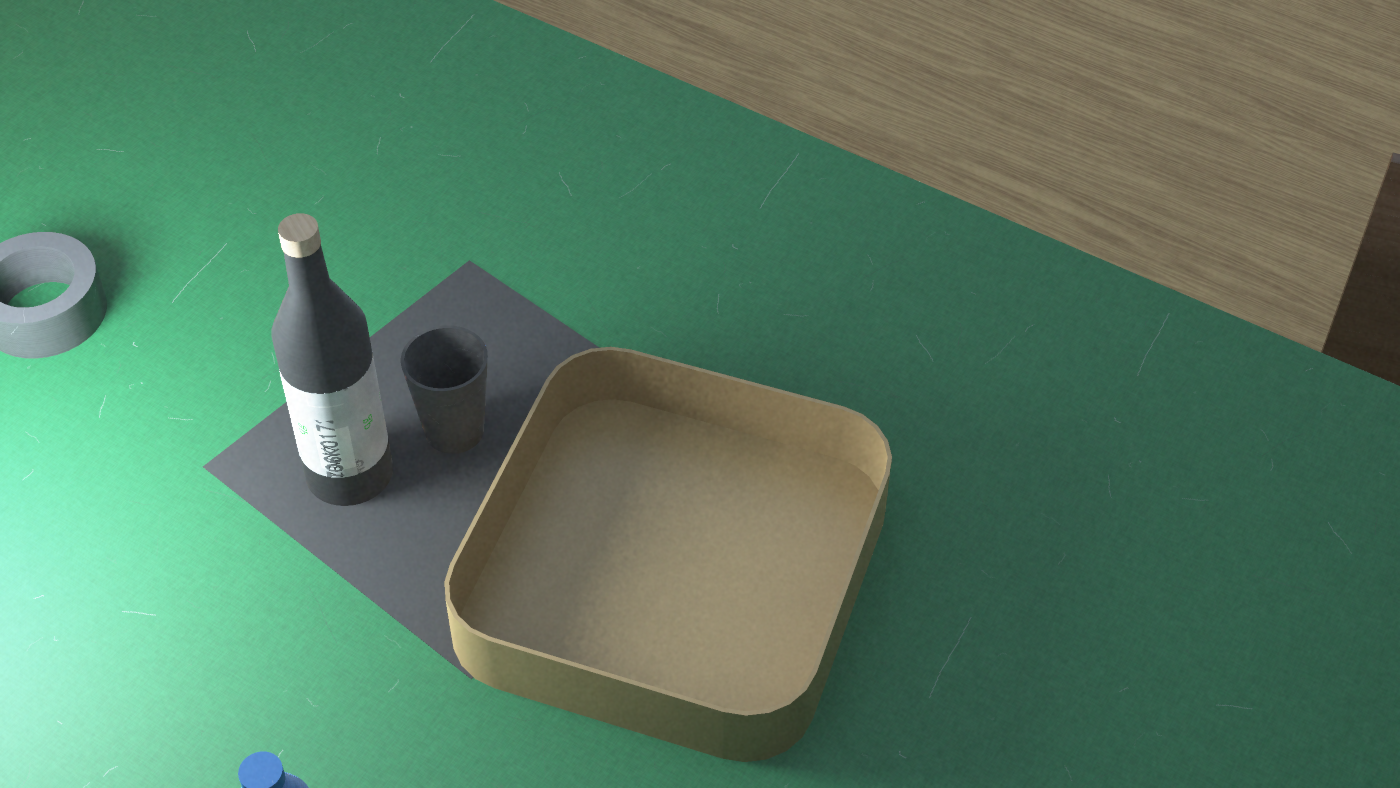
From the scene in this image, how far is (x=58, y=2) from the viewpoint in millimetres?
2184

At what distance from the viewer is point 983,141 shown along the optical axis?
300.0 centimetres

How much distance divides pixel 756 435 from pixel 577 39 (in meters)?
0.563

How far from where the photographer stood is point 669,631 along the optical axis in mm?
1673

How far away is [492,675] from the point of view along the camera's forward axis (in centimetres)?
162.7

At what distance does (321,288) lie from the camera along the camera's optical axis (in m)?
1.587

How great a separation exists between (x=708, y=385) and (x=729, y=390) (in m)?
0.019

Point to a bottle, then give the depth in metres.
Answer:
[329, 376], 1.628 metres

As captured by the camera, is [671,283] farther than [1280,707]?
Yes

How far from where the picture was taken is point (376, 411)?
66.97 inches

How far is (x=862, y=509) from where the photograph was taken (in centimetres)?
175.3

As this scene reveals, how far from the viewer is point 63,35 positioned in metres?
2.150

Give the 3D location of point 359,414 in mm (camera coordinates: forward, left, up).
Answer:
(1678, 279, -17)

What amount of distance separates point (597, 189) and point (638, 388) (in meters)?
0.280

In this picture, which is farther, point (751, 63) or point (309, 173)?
point (751, 63)

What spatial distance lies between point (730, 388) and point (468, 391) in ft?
0.738

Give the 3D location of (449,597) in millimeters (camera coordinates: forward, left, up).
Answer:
(1613, 197, -160)

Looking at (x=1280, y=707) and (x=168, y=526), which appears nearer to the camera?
(x=1280, y=707)
